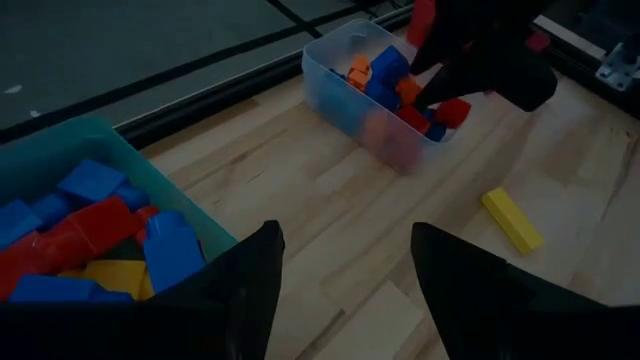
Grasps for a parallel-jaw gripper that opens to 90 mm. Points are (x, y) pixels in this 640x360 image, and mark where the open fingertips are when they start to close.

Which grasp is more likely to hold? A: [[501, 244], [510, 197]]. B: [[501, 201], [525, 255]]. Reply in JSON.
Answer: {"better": "A", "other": "finger_hits_object"}

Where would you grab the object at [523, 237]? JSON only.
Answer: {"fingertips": [[482, 189], [537, 258]]}

